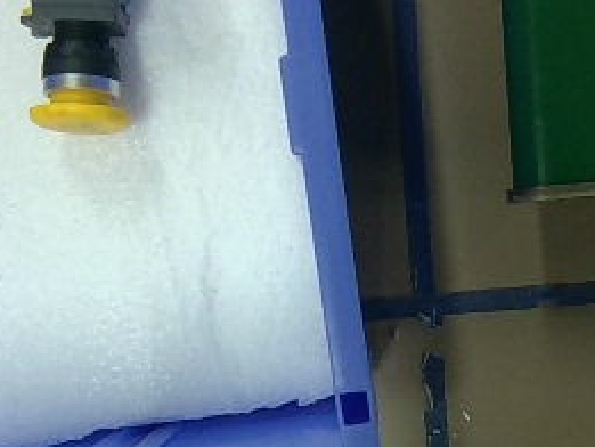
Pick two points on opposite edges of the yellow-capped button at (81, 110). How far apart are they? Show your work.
Physical span ≈ 3.6 cm
Endpoints: (30, 110), (126, 110)
Span in the image = 126 - 30 = 96 px
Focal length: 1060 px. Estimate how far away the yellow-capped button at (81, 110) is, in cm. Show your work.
Depth = focal length × physical span / span in the image = 1060 × 3.6 / 96 = 39.8 cm
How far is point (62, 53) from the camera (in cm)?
39.9
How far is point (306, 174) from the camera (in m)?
0.33
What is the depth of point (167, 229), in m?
0.43
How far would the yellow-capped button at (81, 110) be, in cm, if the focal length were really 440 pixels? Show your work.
Depth = focal length × physical span / span in the image = 440 × 3.6 / 96 = 16.5 cm
